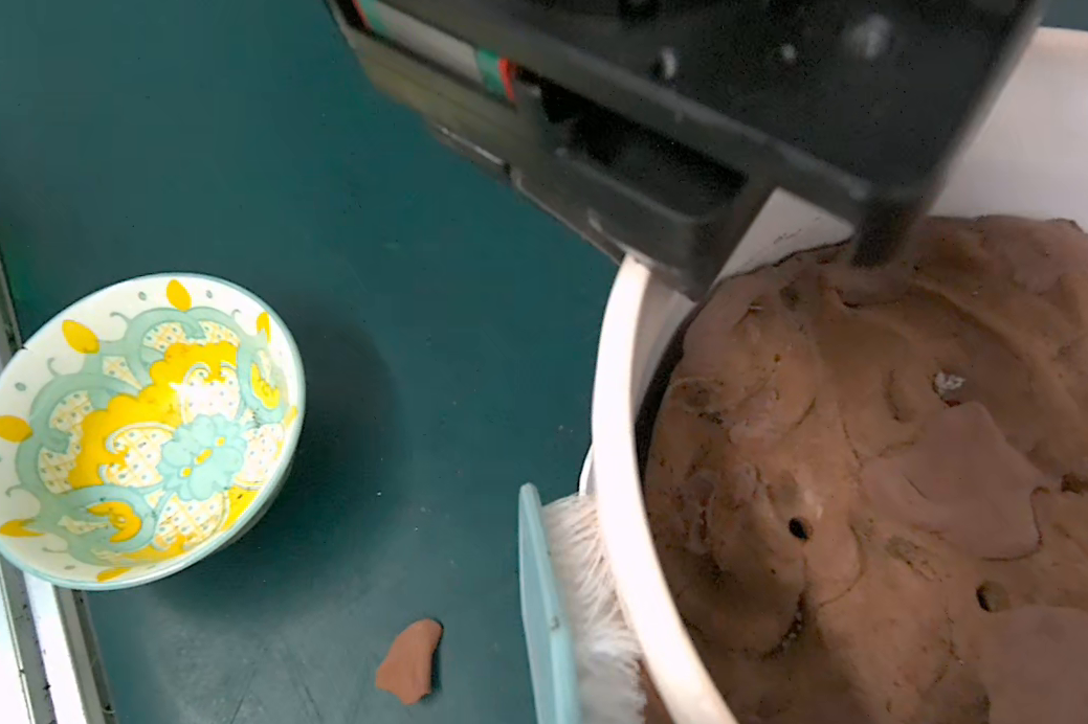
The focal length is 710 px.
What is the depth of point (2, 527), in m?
0.267
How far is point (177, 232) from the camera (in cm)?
38.5
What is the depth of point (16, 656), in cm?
30.0
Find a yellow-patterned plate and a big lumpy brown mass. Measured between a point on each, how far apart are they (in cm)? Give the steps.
Yellow-patterned plate: pixel (139, 425), depth ≈ 32.6 cm
Big lumpy brown mass: pixel (998, 538), depth ≈ 18.0 cm
Difference across the image ≈ 30.7 cm
Depth difference = 32.6 − 18.0 = 14.6 cm
Distance = √(difference across the image² + depth difference²) = √(30.7² + 14.6²) = 34.0 cm
